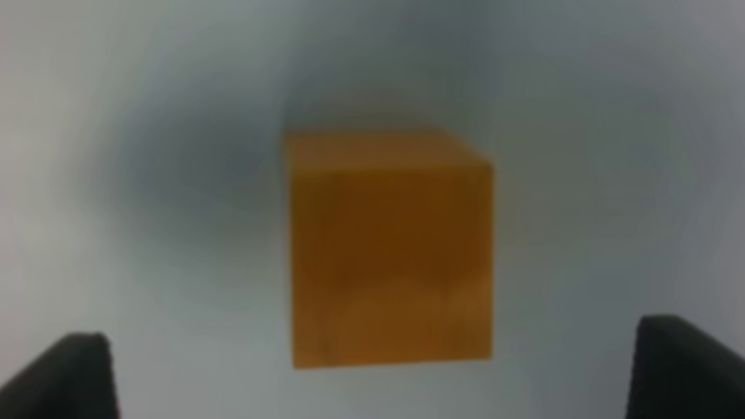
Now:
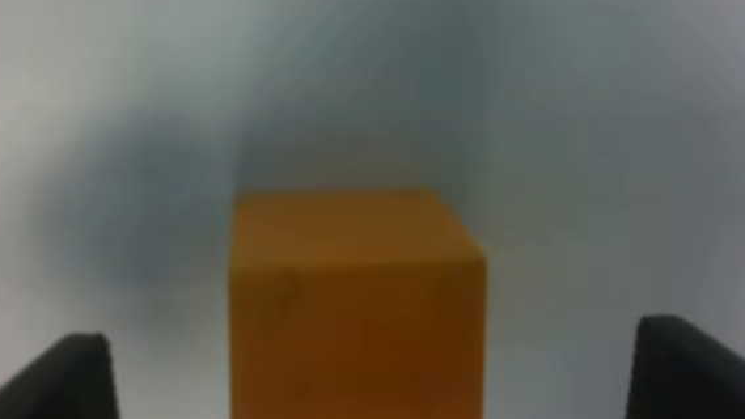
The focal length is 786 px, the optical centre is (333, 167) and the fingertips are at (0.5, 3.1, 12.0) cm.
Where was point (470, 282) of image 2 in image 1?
[480, 184]
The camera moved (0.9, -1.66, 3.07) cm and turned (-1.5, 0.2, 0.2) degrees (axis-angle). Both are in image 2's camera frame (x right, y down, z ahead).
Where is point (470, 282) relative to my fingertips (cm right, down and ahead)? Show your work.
In image 1: (480, 184)
Lens distortion: small
Without the rotation = (480, 184) rotated by (1.5, -0.2, -0.2) degrees = (477, 163)
Parallax in y = 163 − 282 = -119 px
Pixels from centre = 163 − 167 = -4 px
Depth = (focal length × move down − pixels from centre × move ahead) / parallax = (786 × (-1.66) − (-4) × 3.07) / (-119) = (-1304.76 − (-12.28)) / (-119) = -1292.48 / (-119) = 10.9 cm
Right of the camera = (x − centre x) × depth / focal length = (470 − 333) × 10.9 / 786 = 1.9 cm
Down from the camera = (y − centre y) × depth / focal length = (282 − 167) × 10.9 / 786 = 1.6 cm
Offset = (right, down, depth) − fingertips = (1.9, 1.6, 10.9) − (0.5, 3.1, 12.0) = (1.4, -1.5, -1.1) cm
Would closing now pinch that exact spot? no
